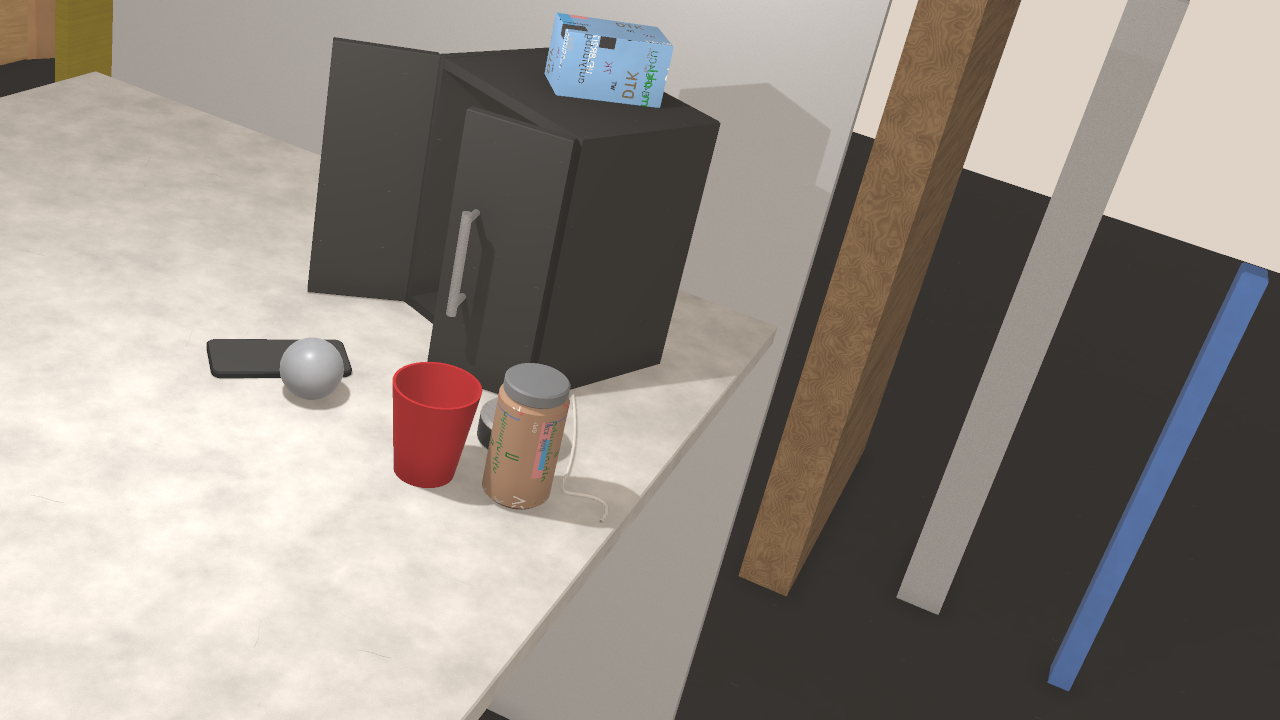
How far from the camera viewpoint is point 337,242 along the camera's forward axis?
63.72 inches

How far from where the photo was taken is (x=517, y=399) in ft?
4.24

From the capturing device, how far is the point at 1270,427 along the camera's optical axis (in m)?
4.13

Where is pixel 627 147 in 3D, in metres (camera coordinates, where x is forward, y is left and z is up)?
(1.439, 0.013, 0.228)

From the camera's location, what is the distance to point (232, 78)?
6.859 feet

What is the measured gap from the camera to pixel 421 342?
1602 millimetres

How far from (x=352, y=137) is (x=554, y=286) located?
310 mm

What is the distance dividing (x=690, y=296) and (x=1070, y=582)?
1.71 m

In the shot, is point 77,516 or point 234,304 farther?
point 234,304

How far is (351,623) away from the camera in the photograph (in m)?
1.16

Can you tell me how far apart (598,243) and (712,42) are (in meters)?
0.44

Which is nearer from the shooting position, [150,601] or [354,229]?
[150,601]

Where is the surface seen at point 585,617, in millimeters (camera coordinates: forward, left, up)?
(2240, 91, -430)

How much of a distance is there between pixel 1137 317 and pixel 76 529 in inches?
163.87

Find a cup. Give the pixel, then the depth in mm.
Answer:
(430, 428), 1305 mm

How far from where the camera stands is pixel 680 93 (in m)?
1.82

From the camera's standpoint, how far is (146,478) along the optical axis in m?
1.27

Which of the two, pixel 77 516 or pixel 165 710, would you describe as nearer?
pixel 165 710
